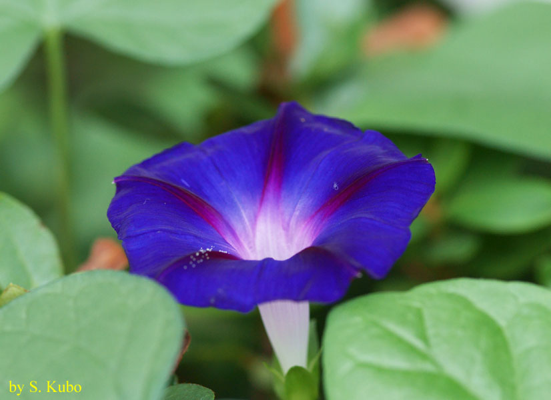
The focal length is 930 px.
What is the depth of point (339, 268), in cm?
16.9
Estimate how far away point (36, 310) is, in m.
0.172
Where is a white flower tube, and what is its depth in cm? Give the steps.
Position in the image: (287, 331)
Edge pixels: (280, 300), (295, 365)
Size in the image = √((295 − 280)² + (365 − 300)²) = 67 px
Actual size ≈ 1.4 cm
Depth = focal length × actual size ÷ size in the image = 930 × 1.4 ÷ 67 = 19.4 cm
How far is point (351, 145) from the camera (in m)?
0.198
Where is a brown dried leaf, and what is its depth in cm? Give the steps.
Position in the image: (105, 256)
Edge pixels: (77, 269), (124, 253)
Size in the image = √((124 − 77)² + (269 − 253)²) = 50 px
Actual size ≈ 1.2 cm
Depth = focal length × actual size ÷ size in the image = 930 × 1.2 ÷ 50 = 22.3 cm
